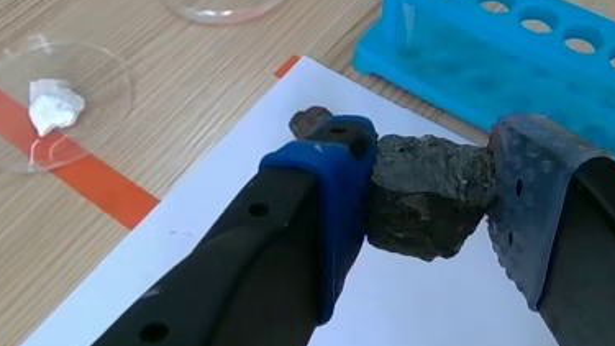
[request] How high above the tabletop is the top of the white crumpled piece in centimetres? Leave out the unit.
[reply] 1.6
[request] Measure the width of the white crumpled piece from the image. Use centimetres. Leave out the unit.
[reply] 2.6
